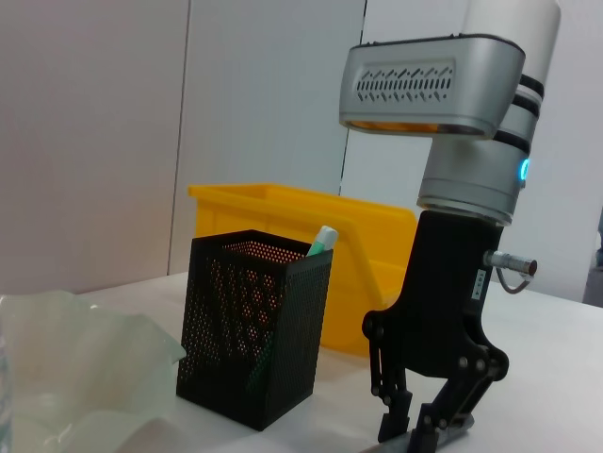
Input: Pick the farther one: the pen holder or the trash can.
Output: the trash can
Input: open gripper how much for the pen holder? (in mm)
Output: 97 millimeters
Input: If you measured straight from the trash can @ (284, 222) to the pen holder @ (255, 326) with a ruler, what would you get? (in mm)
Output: 168 millimeters
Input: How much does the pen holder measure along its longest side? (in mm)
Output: 135 millimeters
